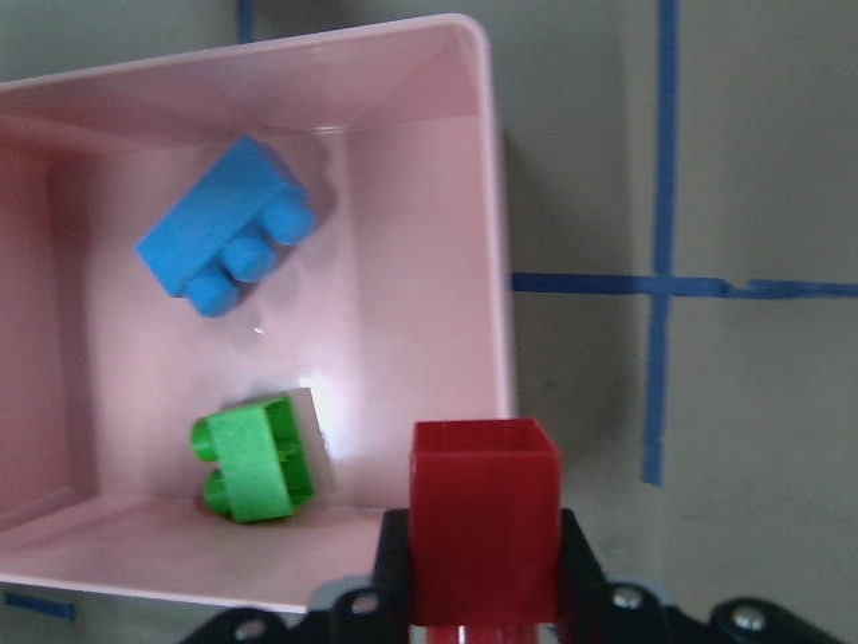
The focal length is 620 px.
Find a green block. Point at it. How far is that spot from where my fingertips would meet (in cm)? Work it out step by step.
Where the fingertips would meet: at (477, 546), depth ≈ 16.0 cm
Green block: at (263, 482), depth ≈ 34.4 cm
Forward = object depth - fingertip depth = 34.4 - 16.0 = 18.4 cm
Right of the fingertips ≈ -10.5 cm
Down from the fingertips ≈ 3.1 cm
Straight-line distance = √(forward² + right² + down²) = √(18.4² + (-10.5)² + 3.1²) = 21.4 cm
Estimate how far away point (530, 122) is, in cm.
33.4
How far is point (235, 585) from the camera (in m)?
0.284
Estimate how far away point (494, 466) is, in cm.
13.1
